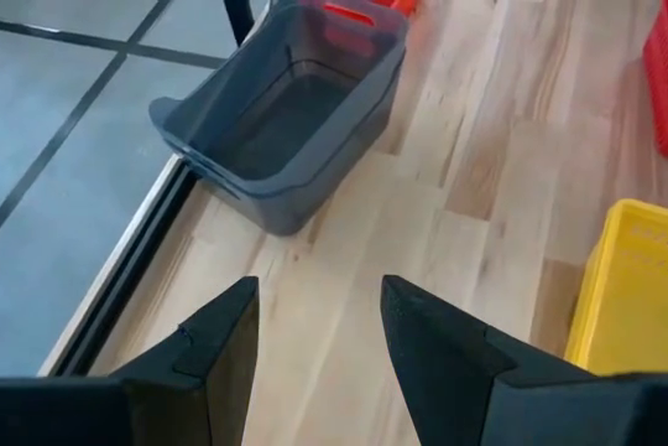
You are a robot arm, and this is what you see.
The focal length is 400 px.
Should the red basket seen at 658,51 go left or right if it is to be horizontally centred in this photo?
left
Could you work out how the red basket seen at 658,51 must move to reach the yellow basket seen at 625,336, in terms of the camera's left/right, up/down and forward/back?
left: 0.089 meters, down: 0.230 meters, back: 0.072 meters
